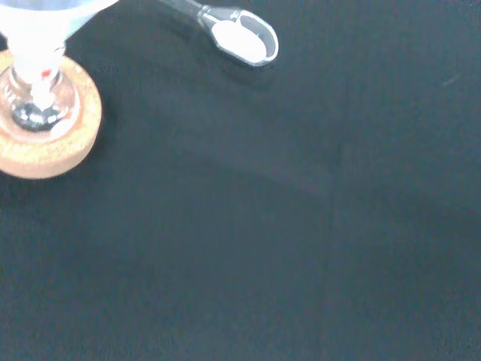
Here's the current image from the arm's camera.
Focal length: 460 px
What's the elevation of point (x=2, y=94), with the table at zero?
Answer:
0.032 m
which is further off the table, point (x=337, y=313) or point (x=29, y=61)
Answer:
point (x=29, y=61)
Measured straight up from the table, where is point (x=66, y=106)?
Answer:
0.040 m
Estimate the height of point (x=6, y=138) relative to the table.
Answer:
0.028 m
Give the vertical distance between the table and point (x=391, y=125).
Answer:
0.000 m
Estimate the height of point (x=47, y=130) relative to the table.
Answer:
0.033 m
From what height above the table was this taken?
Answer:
0.321 m
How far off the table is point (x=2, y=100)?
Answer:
0.030 m
